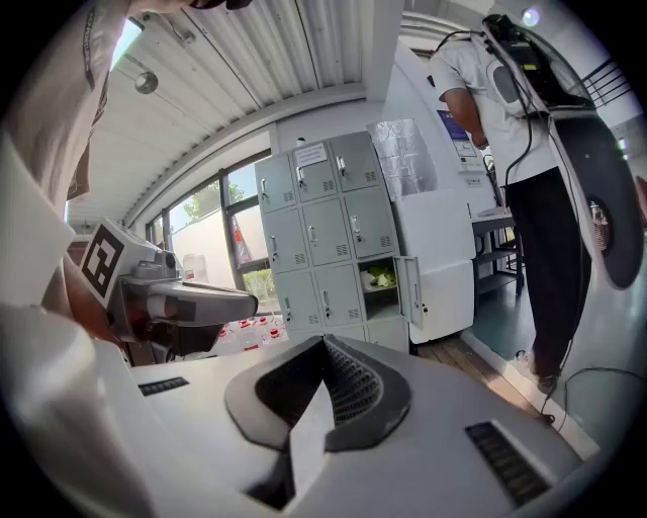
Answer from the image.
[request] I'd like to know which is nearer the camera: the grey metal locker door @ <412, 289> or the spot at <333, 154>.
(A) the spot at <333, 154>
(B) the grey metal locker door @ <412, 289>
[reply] (B) the grey metal locker door @ <412, 289>
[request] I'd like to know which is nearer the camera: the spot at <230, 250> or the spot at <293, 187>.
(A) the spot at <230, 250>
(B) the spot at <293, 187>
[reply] (B) the spot at <293, 187>
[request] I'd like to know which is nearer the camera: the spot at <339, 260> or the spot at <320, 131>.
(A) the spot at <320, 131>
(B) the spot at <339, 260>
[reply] (B) the spot at <339, 260>
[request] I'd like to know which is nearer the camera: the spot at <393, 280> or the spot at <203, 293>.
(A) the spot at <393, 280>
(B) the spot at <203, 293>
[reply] (B) the spot at <203, 293>
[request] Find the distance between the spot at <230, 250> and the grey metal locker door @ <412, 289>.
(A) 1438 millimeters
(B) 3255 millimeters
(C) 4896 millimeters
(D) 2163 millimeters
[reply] (D) 2163 millimeters
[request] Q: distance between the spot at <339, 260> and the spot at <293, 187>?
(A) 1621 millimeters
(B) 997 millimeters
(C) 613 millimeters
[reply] (C) 613 millimeters
